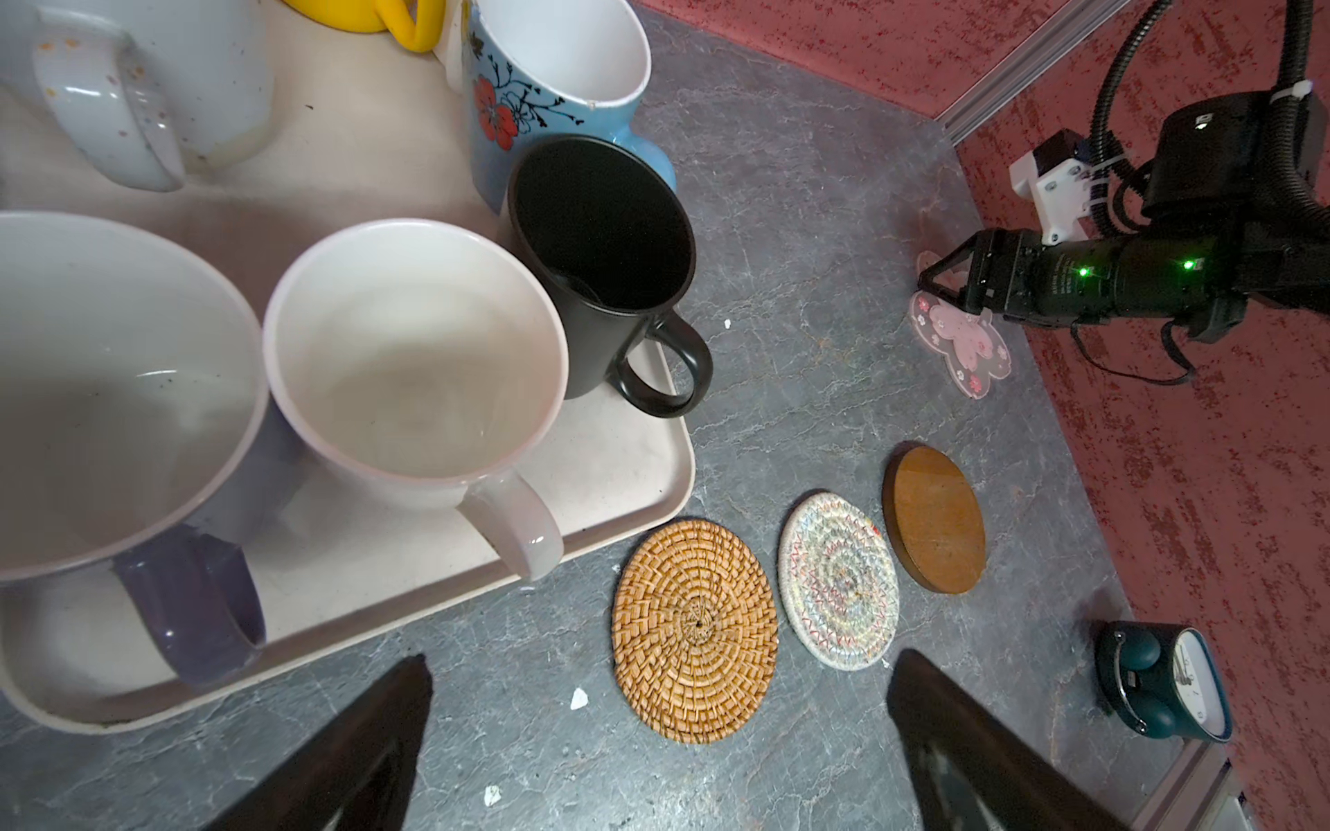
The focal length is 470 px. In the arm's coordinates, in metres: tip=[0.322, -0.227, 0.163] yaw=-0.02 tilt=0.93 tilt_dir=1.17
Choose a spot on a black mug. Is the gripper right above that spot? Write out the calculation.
Black mug: pixel (593, 223)
Spot straight below the gripper: (509, 640)
Offset right in the image ≈ 0.011 m
Offset up in the image ≈ 0.187 m
Image right, in the arm's axes = (cos(yaw), sin(yaw)) = (cos(-0.02), sin(-0.02)) = (1.000, -0.020)
Image up, in the arm's axes = (-sin(yaw), cos(yaw)) = (0.020, 1.000)
Move = offset right * image right + offset up * image up = 0.011 * (1.000, -0.020) + 0.187 * (0.020, 1.000) = (0.015, 0.187) m
New position = tip + move = (0.322, -0.227) + (0.015, 0.187) = (0.337, -0.040) m
Length of the move = sqrt(0.015^2 + 0.187^2) = 0.188 m
Lined up (within 0.02 m)? 0.188 >= 0.02, so no
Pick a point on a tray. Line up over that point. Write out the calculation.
Tray: pixel (357, 566)
Spot straight below the gripper: (509, 640)
Offset right in the image ≈ -0.067 m
Offset up in the image ≈ 0.029 m
Image right, in the arm's axes = (cos(yaw), sin(yaw)) = (cos(-0.02), sin(-0.02)) = (1.000, -0.020)
Image up, in the arm's axes = (-sin(yaw), cos(yaw)) = (0.020, 1.000)
Move = offset right * image right + offset up * image up = -0.067 * (1.000, -0.020) + 0.029 * (0.020, 1.000) = (-0.066, 0.030) m
New position = tip + move = (0.322, -0.227) + (-0.066, 0.030) = (0.256, -0.197) m
Length of the move = sqrt((-0.066)^2 + 0.030^2) = 0.072 m
Already lined up (within 0.02 m)? 0.072 >= 0.02, so no
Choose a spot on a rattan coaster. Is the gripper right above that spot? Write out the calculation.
Rattan coaster: pixel (695, 607)
Spot straight below the gripper: (509, 640)
Offset right in the image ≈ 0.100 m
Offset up in the image ≈ 0.013 m
Image right, in the arm's axes = (cos(yaw), sin(yaw)) = (cos(-0.02), sin(-0.02)) = (1.000, -0.020)
Image up, in the arm's axes = (-sin(yaw), cos(yaw)) = (0.020, 1.000)
Move = offset right * image right + offset up * image up = 0.100 * (1.000, -0.020) + 0.013 * (0.020, 1.000) = (0.100, 0.011) m
New position = tip + move = (0.322, -0.227) + (0.100, 0.011) = (0.422, -0.216) m
Length of the move = sqrt(0.100^2 + 0.011^2) = 0.101 m
Lined up (within 0.02 m)? 0.101 >= 0.02, so no
